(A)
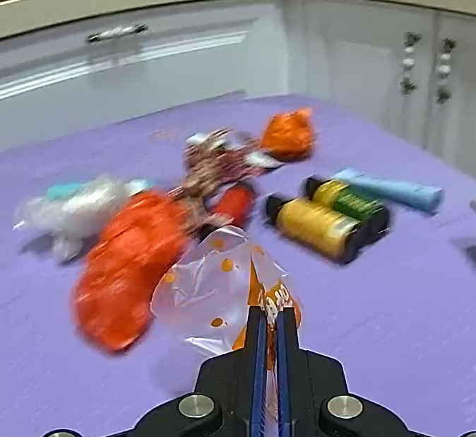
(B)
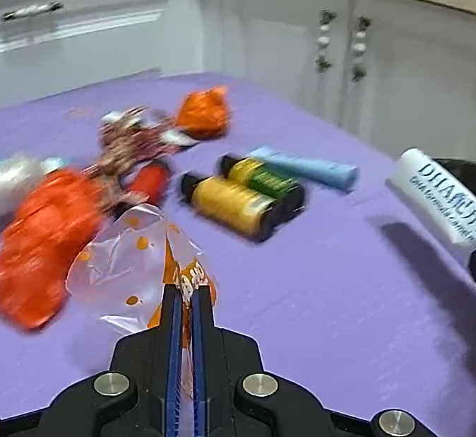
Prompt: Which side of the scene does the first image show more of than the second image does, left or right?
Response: Left.

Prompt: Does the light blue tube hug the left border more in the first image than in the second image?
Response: No.

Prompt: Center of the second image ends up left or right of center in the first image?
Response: Right.

